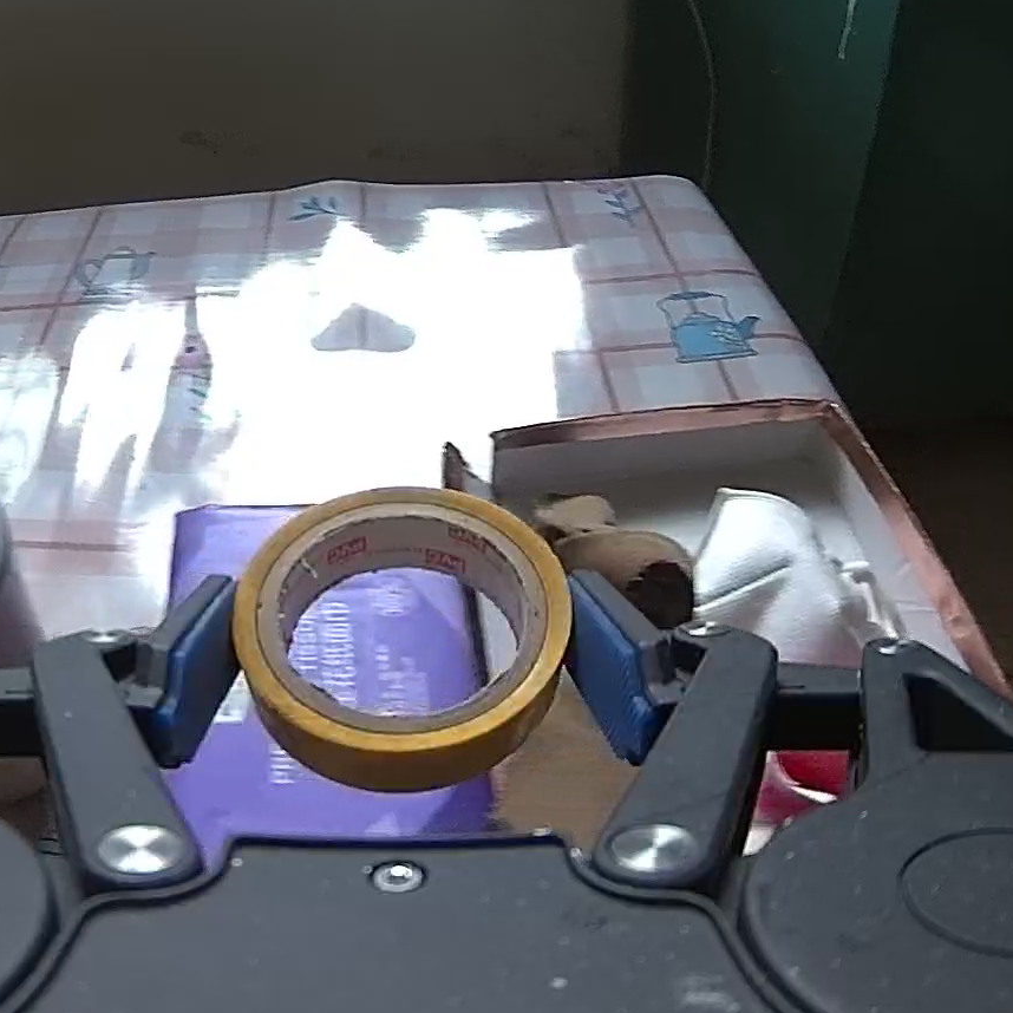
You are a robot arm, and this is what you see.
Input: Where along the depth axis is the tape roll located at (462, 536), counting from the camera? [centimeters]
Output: 14.6 cm
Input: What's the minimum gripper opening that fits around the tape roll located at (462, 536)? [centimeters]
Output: 4.9 cm
